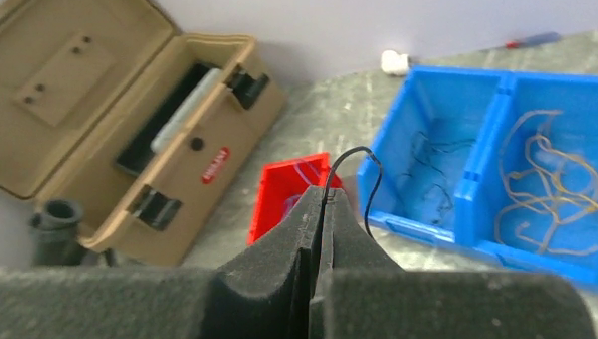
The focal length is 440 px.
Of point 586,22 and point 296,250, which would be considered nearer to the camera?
point 296,250

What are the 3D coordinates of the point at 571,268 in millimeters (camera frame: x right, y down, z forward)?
(293, 107, 448)

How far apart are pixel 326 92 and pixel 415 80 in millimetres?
273

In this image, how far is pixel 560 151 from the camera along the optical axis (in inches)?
22.29

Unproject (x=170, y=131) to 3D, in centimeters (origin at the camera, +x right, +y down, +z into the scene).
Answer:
(-23.0, -7.0, 81.0)

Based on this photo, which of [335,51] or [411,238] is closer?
[411,238]

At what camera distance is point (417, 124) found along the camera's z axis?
67.2cm

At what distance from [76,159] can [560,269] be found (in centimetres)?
80.5

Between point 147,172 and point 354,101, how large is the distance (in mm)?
389

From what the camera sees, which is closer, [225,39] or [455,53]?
[455,53]

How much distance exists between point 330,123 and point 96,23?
0.488m

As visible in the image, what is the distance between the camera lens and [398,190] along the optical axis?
2.156 ft

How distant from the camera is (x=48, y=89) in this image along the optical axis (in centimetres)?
82.0

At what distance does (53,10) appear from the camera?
2.639 ft

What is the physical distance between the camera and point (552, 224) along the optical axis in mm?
525

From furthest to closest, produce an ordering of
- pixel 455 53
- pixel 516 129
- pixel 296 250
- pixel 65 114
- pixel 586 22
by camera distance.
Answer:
pixel 65 114, pixel 455 53, pixel 586 22, pixel 516 129, pixel 296 250

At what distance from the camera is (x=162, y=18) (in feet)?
3.017

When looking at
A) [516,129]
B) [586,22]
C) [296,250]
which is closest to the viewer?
[296,250]

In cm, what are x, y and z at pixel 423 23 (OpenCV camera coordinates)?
(22.2, -26.0, 74.5)

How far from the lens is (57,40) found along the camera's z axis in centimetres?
82.0

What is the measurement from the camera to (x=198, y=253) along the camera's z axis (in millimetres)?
809

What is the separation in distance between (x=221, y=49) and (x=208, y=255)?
395 millimetres

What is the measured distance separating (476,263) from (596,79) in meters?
0.272
